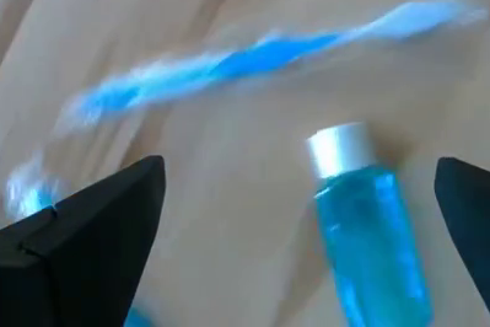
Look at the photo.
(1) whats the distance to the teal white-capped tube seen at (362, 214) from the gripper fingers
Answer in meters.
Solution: 0.076
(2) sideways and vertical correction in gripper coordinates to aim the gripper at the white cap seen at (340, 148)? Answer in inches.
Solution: 1.0 right; 0.8 down
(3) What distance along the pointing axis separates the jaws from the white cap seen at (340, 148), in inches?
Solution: 2.4
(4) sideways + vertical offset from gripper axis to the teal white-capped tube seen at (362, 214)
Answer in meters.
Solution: 0.034 right; 0.046 down
